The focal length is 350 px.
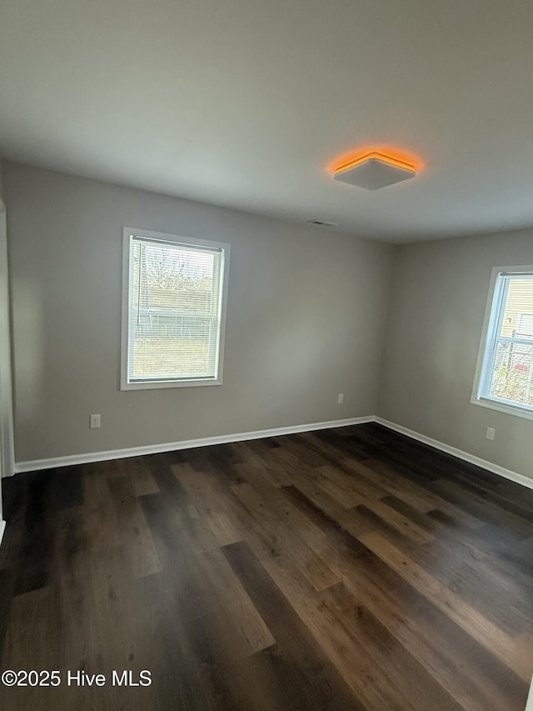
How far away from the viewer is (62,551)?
2.05 m

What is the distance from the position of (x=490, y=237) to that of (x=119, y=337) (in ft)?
12.7

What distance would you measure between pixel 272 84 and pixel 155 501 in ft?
8.77

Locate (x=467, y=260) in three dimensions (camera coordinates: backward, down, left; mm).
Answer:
(-3848, -1056, -2237)

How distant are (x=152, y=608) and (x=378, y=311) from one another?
13.4 feet

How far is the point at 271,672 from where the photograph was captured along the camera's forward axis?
1458 millimetres

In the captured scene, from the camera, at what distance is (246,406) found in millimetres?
3896

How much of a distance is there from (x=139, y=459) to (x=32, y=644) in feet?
5.93

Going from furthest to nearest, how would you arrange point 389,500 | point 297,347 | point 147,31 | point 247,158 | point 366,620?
point 297,347 > point 389,500 > point 247,158 > point 366,620 > point 147,31

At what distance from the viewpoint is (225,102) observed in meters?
1.59

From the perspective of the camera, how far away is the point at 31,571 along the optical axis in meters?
1.88

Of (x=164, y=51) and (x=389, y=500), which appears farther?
(x=389, y=500)

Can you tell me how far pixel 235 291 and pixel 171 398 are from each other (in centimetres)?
127

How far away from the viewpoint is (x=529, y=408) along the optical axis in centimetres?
338

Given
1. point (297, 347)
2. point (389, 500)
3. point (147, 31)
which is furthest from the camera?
point (297, 347)

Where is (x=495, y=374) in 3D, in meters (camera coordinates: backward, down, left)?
(-3.67, 0.20, -2.43)

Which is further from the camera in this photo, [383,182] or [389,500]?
[389,500]

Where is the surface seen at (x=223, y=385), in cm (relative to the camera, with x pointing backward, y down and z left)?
(-371, 32, 46)

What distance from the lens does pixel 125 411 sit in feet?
10.7

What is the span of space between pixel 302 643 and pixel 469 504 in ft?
6.72

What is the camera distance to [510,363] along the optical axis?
3.56 m

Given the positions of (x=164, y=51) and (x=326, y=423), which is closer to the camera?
(x=164, y=51)

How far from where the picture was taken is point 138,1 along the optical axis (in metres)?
1.06
